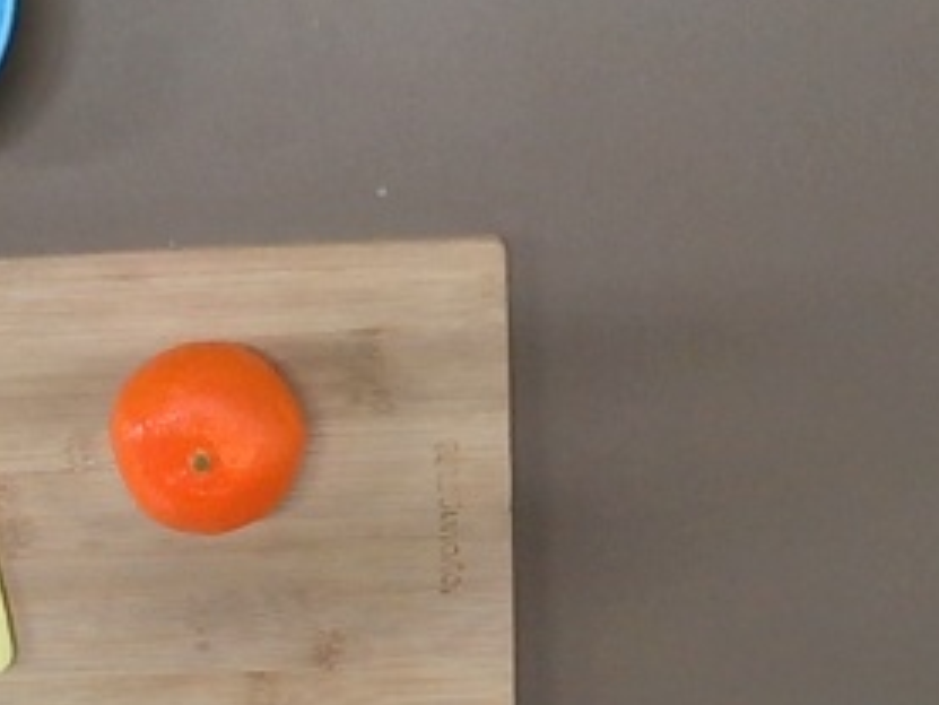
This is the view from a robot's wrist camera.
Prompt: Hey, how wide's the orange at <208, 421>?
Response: About 0.072 m.

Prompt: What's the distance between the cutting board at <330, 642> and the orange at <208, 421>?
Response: About 0.133 m.

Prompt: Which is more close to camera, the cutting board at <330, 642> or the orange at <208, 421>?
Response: The orange.

